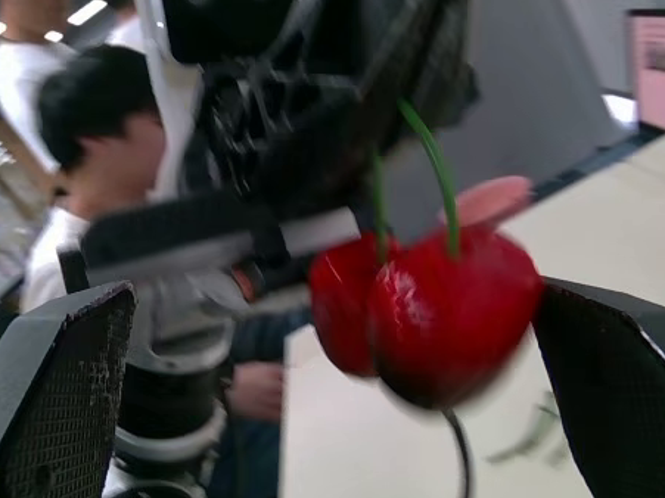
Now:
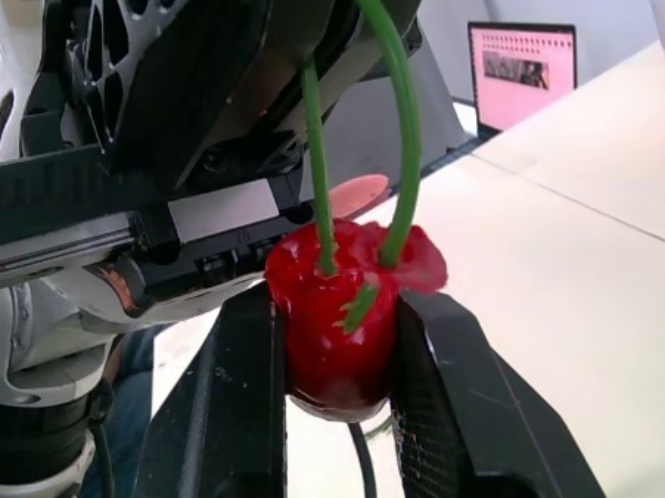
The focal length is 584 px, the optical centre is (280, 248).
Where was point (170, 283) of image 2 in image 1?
moved
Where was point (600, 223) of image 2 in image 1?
out of view
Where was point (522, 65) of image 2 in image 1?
out of view
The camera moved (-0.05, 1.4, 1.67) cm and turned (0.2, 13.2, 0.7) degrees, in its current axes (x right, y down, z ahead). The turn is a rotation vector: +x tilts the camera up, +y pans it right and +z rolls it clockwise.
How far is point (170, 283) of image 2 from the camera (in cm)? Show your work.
Same point in image 1: it moved, so can't triangulate
Depth by eye ~ 10.0 cm
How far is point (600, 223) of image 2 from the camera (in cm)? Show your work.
Same point in image 1: out of view, so can't triangulate
Depth by eye ~ 41.9 cm
